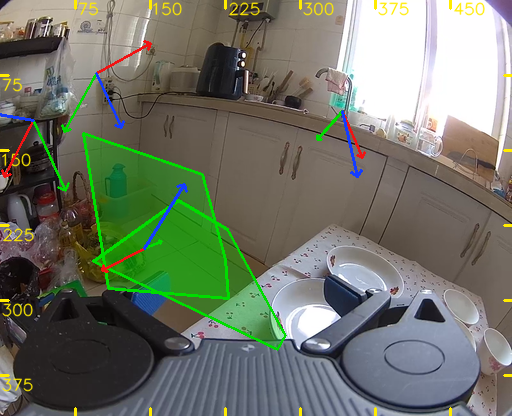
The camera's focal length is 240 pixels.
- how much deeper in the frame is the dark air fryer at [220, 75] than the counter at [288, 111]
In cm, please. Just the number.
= 22.0
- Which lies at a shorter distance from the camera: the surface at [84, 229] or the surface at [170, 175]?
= surface at [84, 229]
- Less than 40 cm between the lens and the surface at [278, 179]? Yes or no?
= No.
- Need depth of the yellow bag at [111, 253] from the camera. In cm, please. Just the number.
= 98.5
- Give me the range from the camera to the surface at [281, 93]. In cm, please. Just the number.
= 135.6
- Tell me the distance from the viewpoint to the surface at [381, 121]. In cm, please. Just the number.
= 109.7
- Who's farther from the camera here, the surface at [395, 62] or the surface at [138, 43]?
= surface at [138, 43]
